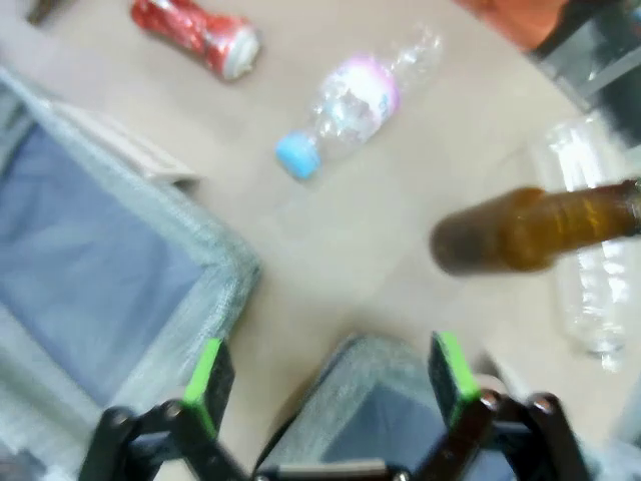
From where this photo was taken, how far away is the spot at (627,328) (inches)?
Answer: 11.9 in
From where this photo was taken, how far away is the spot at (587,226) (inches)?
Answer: 5.3 in
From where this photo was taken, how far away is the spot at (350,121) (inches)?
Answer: 10.6 in
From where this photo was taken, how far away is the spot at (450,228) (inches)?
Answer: 10.2 in
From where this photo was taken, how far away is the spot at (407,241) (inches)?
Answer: 11.2 in
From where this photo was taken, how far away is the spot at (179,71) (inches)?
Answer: 10.9 in
